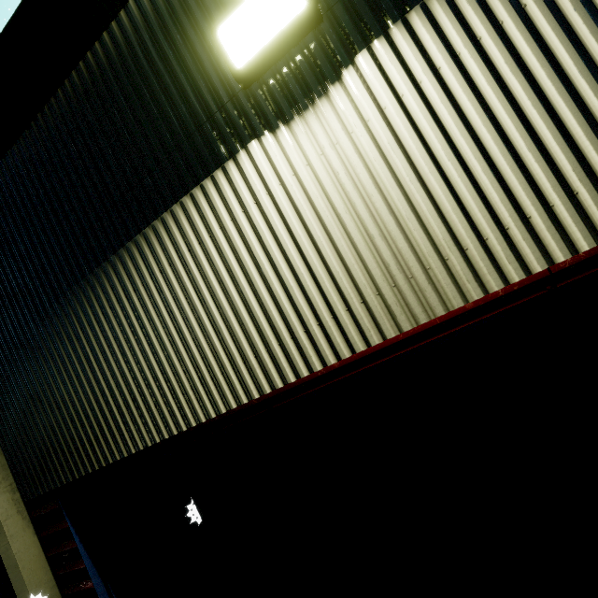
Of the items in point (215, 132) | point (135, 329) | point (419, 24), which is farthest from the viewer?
point (135, 329)

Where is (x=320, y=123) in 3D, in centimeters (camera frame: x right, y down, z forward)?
(11, -84, 144)

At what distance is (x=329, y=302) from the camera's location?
4.92 ft

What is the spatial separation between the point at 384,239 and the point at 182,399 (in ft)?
4.98

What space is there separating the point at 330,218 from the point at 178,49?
1.30 meters

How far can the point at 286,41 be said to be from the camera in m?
1.41

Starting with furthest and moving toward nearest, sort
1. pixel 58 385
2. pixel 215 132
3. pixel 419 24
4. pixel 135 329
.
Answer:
1. pixel 58 385
2. pixel 135 329
3. pixel 215 132
4. pixel 419 24

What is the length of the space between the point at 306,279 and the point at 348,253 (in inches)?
9.7

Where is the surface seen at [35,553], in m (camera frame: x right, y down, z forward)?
(-2.17, 2.09, 2.46)

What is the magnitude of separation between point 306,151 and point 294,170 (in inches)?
4.1

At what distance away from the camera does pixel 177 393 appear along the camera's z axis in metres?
1.88

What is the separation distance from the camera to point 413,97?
1.30m

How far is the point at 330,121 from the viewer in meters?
1.42

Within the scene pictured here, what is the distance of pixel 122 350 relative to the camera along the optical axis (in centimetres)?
200

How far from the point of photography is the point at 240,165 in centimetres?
160

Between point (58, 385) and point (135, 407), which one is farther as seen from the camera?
point (58, 385)

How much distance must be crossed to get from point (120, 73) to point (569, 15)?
2.23 m

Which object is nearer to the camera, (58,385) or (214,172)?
(214,172)

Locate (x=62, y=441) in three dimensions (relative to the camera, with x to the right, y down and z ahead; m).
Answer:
(-1.82, 1.09, 2.29)

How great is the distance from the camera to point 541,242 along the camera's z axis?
1191mm

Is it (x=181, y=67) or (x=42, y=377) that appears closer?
(x=181, y=67)

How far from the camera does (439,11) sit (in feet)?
4.07

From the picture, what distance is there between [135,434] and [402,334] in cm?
187
